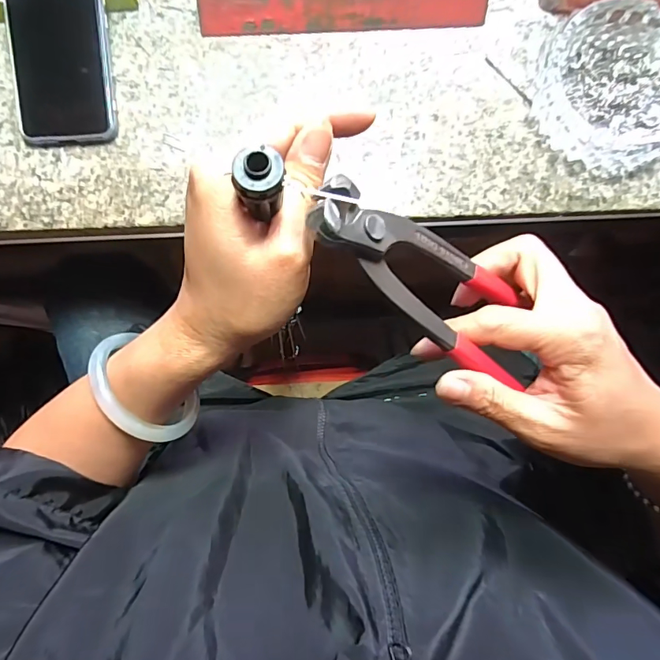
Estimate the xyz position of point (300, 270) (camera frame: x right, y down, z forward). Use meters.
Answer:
(-0.013, -0.024, 0.189)

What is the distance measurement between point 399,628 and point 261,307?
156 mm

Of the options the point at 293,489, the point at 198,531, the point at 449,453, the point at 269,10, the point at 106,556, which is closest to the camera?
the point at 106,556

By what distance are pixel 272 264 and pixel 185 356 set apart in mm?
65

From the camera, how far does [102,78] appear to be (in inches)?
13.55

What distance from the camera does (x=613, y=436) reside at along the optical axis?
21.1 centimetres

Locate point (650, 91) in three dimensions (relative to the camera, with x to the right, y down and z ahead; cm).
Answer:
(25.2, -18.7, 38.5)

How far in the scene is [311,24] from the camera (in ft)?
1.234

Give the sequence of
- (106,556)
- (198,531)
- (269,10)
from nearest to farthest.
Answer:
(106,556) → (198,531) → (269,10)

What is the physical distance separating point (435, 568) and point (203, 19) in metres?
0.429

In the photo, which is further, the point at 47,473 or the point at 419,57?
the point at 419,57

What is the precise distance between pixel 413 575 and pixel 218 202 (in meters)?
0.204

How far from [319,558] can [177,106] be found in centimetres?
35.4

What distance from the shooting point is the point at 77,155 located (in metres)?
0.354

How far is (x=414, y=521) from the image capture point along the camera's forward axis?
27.8 centimetres

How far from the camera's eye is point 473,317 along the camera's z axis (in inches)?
8.86

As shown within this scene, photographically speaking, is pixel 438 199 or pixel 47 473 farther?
pixel 438 199

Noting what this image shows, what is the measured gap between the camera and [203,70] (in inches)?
14.58

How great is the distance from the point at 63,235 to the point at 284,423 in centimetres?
24.4

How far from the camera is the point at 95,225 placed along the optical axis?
13.75 inches

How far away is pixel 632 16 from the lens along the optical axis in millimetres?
381

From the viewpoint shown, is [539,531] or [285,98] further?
[285,98]

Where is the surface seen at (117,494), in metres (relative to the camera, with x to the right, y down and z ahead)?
(-0.132, 0.103, 0.261)
